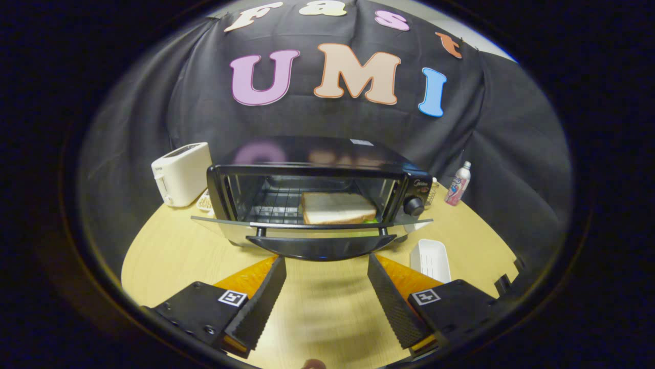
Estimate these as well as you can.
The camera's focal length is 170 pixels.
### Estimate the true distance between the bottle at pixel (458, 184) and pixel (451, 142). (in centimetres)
Roughly 42.1 cm.

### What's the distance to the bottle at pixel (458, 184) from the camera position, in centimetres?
Roughly 45.8 cm.

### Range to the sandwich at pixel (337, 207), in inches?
Roughly 9.8 in.

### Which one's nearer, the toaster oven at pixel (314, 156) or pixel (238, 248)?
The toaster oven at pixel (314, 156).

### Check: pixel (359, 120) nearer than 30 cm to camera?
No.

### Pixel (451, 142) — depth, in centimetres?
Roughly 69.6 cm.

